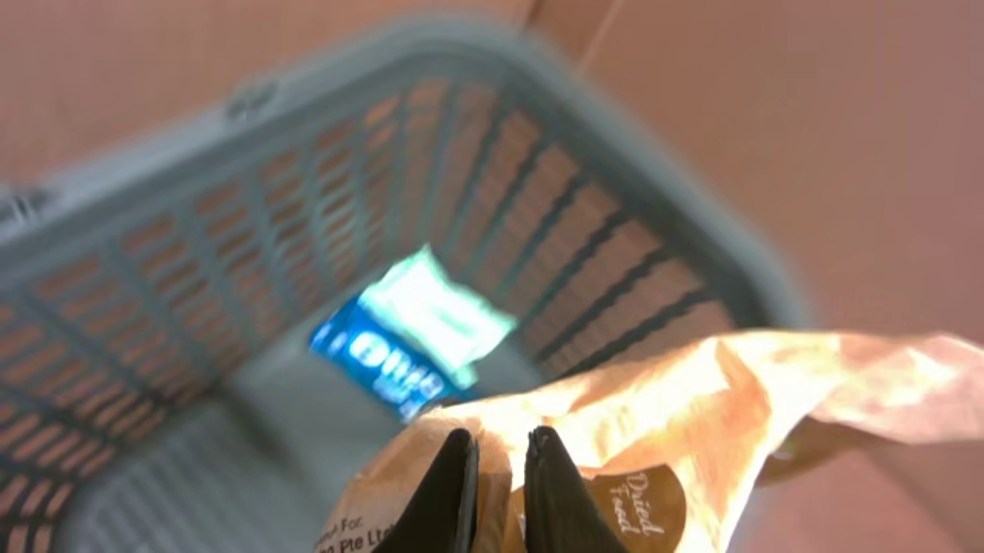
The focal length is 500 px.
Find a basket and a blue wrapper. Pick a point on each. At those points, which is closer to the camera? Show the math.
Basket: at (189, 437), depth ~ 38.4 cm
Blue wrapper: at (391, 367), depth ~ 43.3 cm
Compare the depths: 38.4 < 43.3
Answer: basket
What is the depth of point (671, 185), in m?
0.28
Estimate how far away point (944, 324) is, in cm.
46.1
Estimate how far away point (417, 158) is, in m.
0.36
